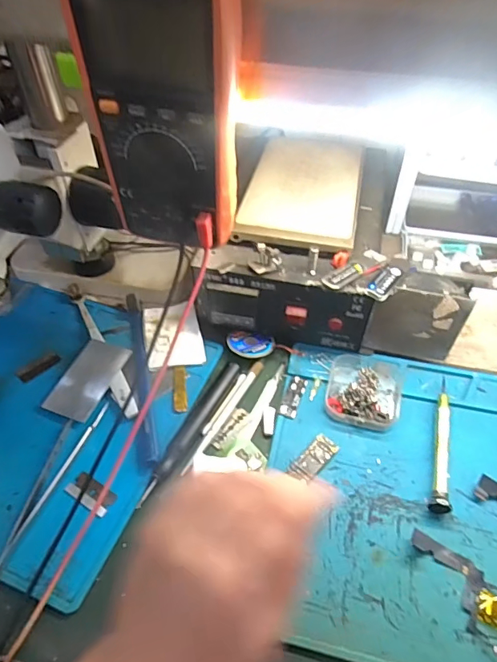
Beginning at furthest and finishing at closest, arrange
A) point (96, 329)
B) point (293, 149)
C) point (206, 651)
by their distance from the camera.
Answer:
1. point (293, 149)
2. point (96, 329)
3. point (206, 651)

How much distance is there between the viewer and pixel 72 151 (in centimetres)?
37.1

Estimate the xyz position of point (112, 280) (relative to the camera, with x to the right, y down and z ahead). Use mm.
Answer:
(-146, -54, 492)

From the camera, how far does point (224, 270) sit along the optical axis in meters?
0.400

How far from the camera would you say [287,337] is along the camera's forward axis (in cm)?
44.4

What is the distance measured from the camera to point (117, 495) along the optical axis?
35.3 centimetres

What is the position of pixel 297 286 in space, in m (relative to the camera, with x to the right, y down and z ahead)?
(0.043, -0.039, 0.396)

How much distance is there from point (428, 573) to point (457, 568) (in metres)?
0.021

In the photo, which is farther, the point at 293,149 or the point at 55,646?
the point at 293,149

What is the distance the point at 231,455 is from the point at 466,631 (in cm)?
19.7

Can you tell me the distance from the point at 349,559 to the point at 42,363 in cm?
32.1

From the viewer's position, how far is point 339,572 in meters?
0.319

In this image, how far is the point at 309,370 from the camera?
0.431m

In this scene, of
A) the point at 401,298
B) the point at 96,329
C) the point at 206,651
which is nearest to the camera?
the point at 206,651

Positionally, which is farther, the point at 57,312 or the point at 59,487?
the point at 57,312

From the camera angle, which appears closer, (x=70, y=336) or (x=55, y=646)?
(x=55, y=646)

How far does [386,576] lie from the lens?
31.7 centimetres

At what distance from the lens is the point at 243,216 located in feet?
1.398

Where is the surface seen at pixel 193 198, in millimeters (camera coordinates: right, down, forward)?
(-37, -90, 309)

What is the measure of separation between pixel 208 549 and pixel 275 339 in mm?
260

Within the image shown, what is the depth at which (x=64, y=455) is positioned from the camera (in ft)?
1.217

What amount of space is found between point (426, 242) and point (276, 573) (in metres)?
0.466

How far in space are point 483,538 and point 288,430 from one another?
0.532 feet
